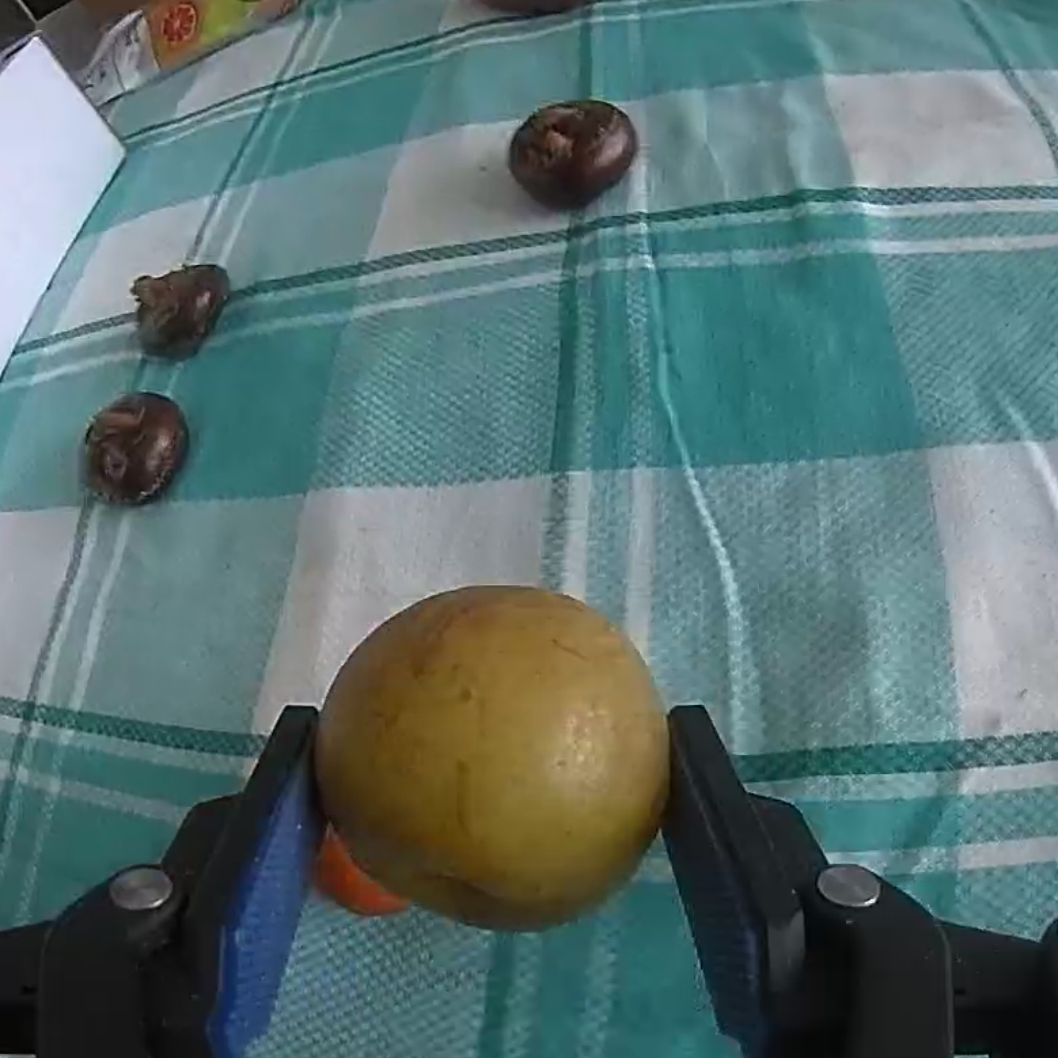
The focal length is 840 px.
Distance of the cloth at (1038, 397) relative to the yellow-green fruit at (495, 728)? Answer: Around 7.1 in.
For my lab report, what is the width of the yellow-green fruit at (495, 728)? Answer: Around 1.8 in.
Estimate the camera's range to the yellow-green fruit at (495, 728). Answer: Around 3.7 in.
